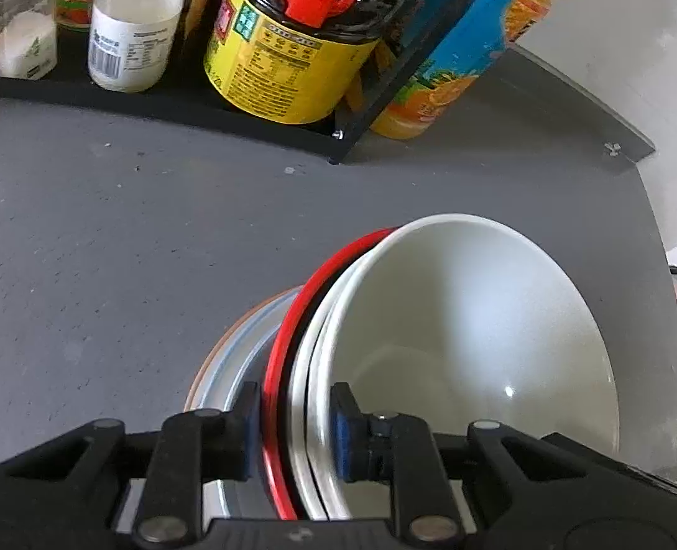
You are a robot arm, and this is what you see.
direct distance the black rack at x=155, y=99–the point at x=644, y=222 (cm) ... 69
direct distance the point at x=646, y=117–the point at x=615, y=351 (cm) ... 40
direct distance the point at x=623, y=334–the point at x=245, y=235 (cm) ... 44
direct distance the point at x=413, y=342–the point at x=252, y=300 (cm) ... 11
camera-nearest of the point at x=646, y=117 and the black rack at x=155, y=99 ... black rack at x=155, y=99
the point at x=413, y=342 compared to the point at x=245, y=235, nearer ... point at x=413, y=342
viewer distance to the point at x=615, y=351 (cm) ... 44
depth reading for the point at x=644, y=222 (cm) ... 60
